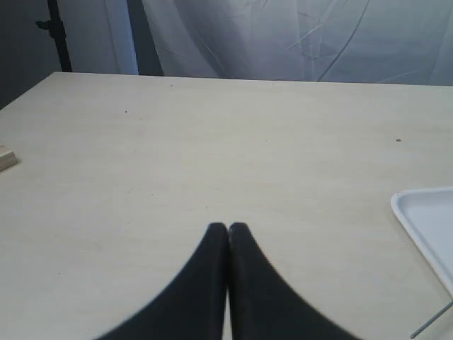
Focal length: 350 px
The forward distance from the fingertips along the approach axis to the wooden block is 11.3 inches.
To reach the wooden block, the hand has to go left.
